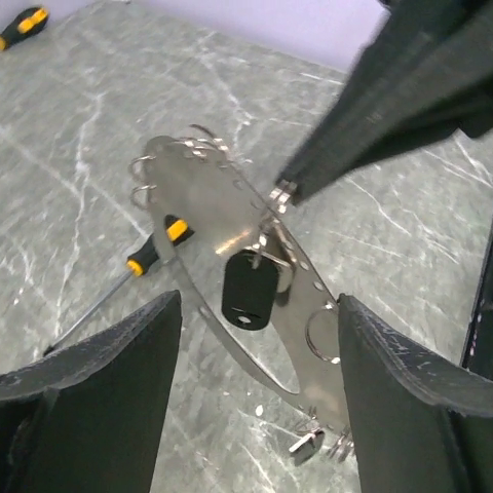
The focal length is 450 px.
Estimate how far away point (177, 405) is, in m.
0.334
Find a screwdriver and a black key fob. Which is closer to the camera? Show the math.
Screwdriver: at (26, 26), depth: about 63.7 cm
Black key fob: at (250, 281), depth: about 17.8 cm
Depths: 17.8 < 63.7
Closer to the camera: black key fob
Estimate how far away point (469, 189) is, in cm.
52.7
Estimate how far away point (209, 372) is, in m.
0.353
